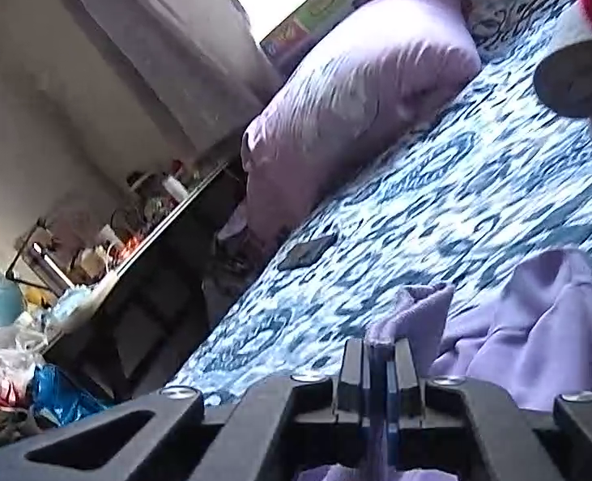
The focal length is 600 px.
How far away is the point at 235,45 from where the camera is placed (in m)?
1.920

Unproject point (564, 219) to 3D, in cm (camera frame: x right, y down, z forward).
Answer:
(24.5, -1.7, 51.2)

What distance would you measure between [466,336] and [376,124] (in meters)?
0.907

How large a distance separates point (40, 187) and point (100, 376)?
96.8 cm

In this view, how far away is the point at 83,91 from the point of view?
2268 millimetres

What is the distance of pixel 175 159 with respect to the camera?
2.214 m

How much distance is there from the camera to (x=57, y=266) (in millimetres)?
1894

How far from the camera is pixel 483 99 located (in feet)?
3.549

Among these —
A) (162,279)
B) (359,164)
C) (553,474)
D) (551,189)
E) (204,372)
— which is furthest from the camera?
(162,279)

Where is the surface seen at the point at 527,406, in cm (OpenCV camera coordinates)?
(13.7, 10.2, 33.5)

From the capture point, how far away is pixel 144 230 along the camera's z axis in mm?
1989

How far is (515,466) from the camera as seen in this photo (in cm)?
6.7

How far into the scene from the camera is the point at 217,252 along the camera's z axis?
200.3 cm

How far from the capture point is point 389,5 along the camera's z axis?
1.476 m

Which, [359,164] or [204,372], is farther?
[359,164]

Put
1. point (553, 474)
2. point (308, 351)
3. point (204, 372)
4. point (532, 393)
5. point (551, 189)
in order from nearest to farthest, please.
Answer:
point (553, 474) < point (532, 393) < point (551, 189) < point (308, 351) < point (204, 372)

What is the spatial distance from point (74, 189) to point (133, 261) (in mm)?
898

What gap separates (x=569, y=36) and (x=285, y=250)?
3.227ft

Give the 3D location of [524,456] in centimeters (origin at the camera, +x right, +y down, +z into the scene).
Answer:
(2.8, 2.8, 6.9)

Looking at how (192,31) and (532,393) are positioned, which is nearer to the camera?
(532,393)

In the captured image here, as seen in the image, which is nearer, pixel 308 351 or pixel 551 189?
pixel 551 189

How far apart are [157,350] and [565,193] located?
1.993m

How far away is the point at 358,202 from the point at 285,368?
0.494m
